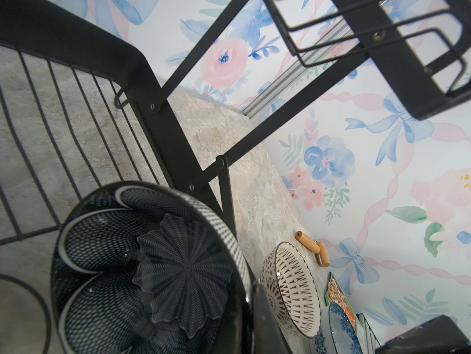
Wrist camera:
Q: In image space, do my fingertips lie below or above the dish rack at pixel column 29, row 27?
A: Below
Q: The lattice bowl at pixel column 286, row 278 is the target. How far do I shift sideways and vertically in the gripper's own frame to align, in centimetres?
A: Right 6.2 cm; down 18.9 cm
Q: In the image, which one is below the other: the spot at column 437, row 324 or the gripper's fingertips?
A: The spot at column 437, row 324
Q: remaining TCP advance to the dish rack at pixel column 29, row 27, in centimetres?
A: 12.5 cm
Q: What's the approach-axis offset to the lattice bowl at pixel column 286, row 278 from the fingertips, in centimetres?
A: 15.7 cm
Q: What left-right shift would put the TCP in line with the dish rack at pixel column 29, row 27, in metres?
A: Left 0.170 m
